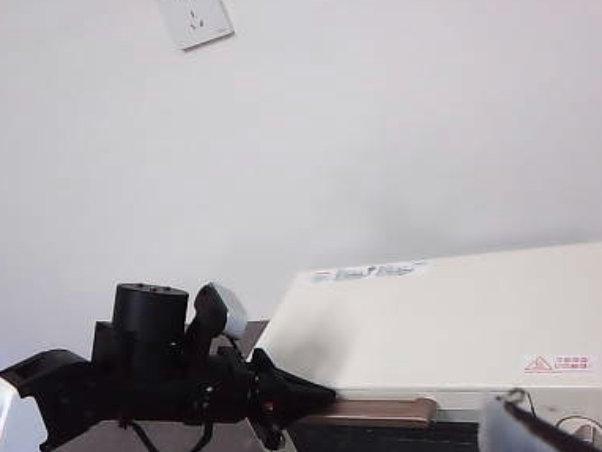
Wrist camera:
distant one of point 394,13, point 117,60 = point 117,60
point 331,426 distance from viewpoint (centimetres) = 70.1
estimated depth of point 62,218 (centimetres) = 122.0
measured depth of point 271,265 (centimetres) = 110.9
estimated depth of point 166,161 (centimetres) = 107.7
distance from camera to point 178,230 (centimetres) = 114.0
